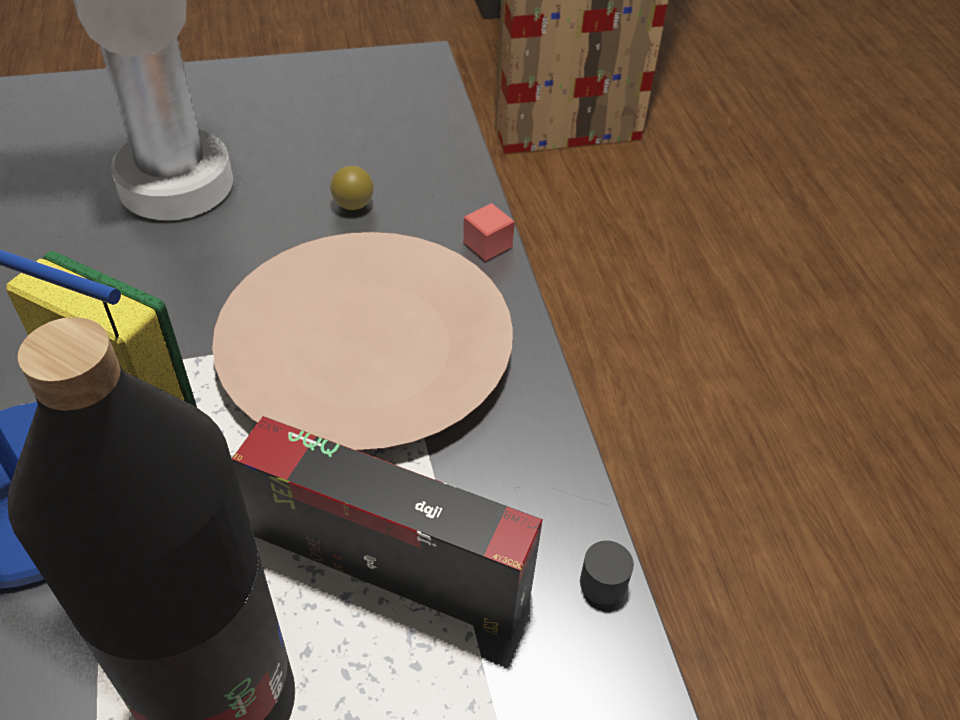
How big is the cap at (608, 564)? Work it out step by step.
True span ≈ 4.0 cm
Edge pixels: (597, 602), (615, 542)
Span in pixels = √((615 - 597)² + (602 - 542)²) = 63 px
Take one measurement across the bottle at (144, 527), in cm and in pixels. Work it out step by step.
True span ≈ 8.3 cm
Edge pixels: (32, 560), (242, 499)
Span in pixels = √((242 - 32)² + (560 - 499)²) = 219 px
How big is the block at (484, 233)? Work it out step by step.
True span ≈ 4.7 cm
Edge pixels: (465, 243), (512, 220)
Span in pixels = √((512 - 465)² + (243 - 220)²) = 52 px
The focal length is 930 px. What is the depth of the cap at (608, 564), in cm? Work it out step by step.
Distance = focal length × true span / span in pixels = 930 × 4.0 / 63 = 59.0 cm
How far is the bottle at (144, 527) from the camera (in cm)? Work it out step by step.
Distance = focal length × true span / span in pixels = 930 × 8.3 / 219 = 35.2 cm
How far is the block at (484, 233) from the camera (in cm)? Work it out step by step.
Distance = focal length × true span / span in pixels = 930 × 4.7 / 52 = 84.1 cm
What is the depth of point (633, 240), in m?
1.897
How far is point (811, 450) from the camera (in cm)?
155.4
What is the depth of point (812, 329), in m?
1.744
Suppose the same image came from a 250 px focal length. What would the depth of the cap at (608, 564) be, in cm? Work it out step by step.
Distance = focal length × true span / span in pixels = 250 × 4.0 / 63 = 15.9 cm
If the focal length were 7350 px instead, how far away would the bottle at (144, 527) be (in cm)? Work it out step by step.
Distance = focal length × true span / span in pixels = 7350 × 8.3 / 219 = 278.6 cm
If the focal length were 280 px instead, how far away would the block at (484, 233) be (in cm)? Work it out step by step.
Distance = focal length × true span / span in pixels = 280 × 4.7 / 52 = 25.3 cm
